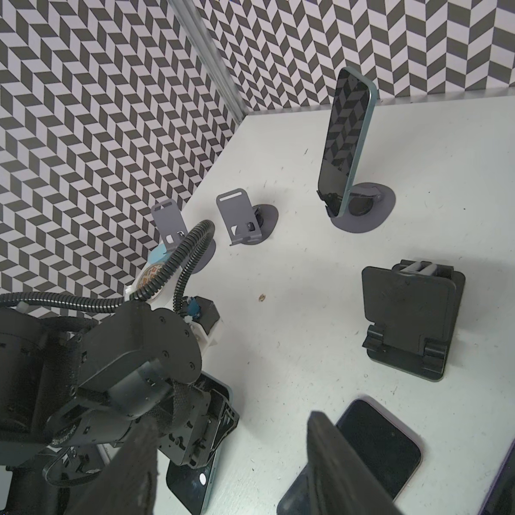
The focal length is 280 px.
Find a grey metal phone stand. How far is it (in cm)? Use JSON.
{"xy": [251, 220], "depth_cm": 46.4}
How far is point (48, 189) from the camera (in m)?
0.555
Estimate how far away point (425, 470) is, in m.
0.257
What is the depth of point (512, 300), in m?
0.279
